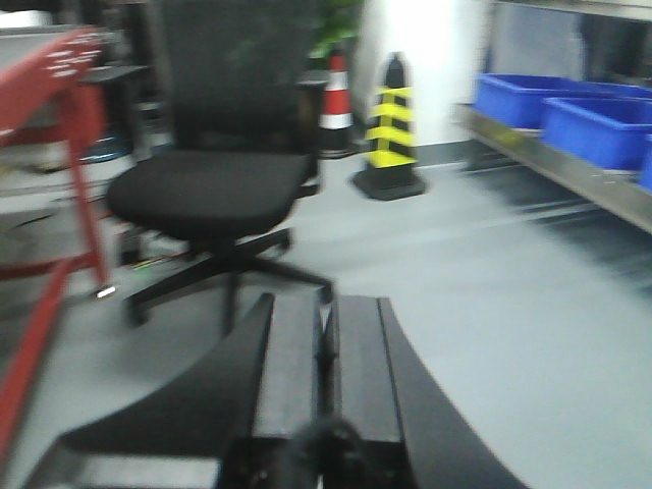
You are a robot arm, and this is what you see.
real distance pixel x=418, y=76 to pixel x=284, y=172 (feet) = 4.3
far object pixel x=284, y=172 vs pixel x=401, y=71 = pixel x=401, y=71
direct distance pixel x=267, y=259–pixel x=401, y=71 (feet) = 3.5
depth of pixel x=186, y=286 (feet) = 5.5
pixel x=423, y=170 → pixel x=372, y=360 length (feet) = 8.3
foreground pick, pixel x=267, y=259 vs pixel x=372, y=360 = pixel x=372, y=360
